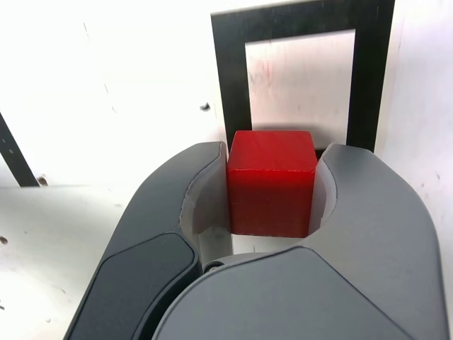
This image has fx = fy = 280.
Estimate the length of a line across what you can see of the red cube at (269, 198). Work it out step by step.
Actual size: about 5.4 cm
Opposite edges: (268, 236), (273, 130)
Size in the image = sqrt((273 - 268)^2 + (236 - 130)^2) = 106 px
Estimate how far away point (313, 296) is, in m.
0.053
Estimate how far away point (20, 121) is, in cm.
20.8
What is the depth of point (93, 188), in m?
0.230
